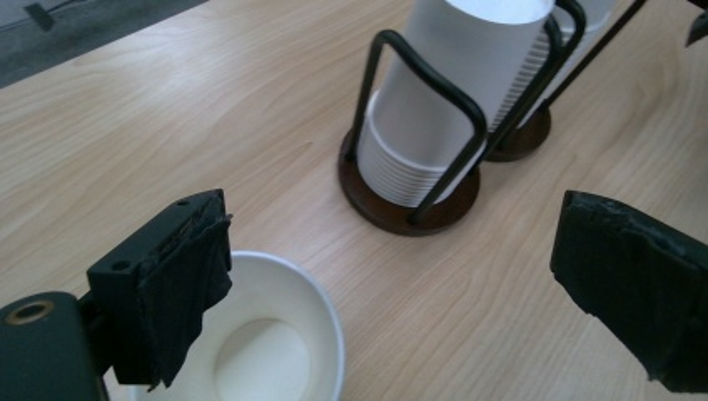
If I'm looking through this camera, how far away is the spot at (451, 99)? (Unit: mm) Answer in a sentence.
Measured from the camera, the spot at (451, 99) is 145 mm away.
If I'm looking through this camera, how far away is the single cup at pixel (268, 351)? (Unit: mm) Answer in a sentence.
Measured from the camera, the single cup at pixel (268, 351) is 211 mm away.
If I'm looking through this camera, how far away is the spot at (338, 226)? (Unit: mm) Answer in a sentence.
Measured from the camera, the spot at (338, 226) is 253 mm away.
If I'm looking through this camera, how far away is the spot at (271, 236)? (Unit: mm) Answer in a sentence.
Measured from the camera, the spot at (271, 236) is 243 mm away.
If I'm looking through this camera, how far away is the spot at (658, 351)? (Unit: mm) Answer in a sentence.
Measured from the camera, the spot at (658, 351) is 66 mm away.
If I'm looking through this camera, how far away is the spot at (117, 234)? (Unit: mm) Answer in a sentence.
Measured from the camera, the spot at (117, 234) is 232 mm away.
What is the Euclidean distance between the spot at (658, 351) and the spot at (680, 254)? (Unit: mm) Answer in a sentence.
A straight line from the spot at (658, 351) to the spot at (680, 254) would be 19 mm long.
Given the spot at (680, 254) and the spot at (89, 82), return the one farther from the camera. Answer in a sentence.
Of the spot at (680, 254) and the spot at (89, 82), the one with the larger depth is the spot at (89, 82).
